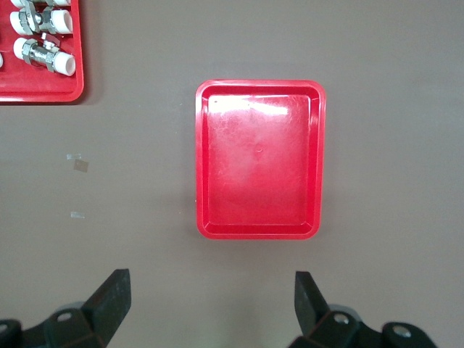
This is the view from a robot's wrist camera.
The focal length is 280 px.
How far does the camera sit from the red tray at column 259, row 128, in cm?
59.7
What's the actual width across the red tray at column 259, row 128, in cm?
25.8
